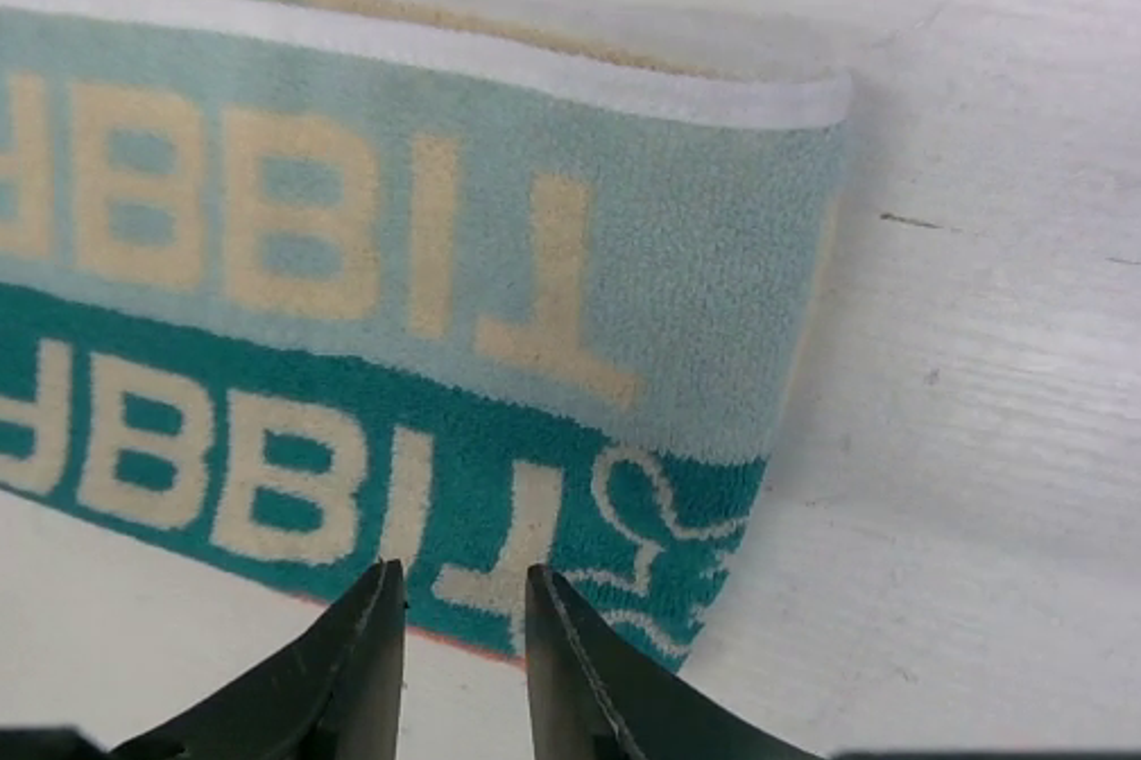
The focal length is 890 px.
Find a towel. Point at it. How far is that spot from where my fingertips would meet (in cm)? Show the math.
Where the fingertips would meet: pixel (462, 585), depth ≈ 14.9 cm
Towel: pixel (295, 292), depth ≈ 19.1 cm
Forward = object depth - fingertip depth = 19.1 - 14.9 = 4.2 cm
Right of the fingertips ≈ -3.6 cm
Down from the fingertips ≈ -5.7 cm
Total distance = sqrt(forward^2 + right^2 + down^2) = sqrt(4.2^2 + (-3.6)^2 + (-5.7)^2) = 7.9 cm
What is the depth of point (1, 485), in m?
0.245
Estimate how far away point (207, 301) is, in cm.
20.0
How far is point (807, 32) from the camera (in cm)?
14.6
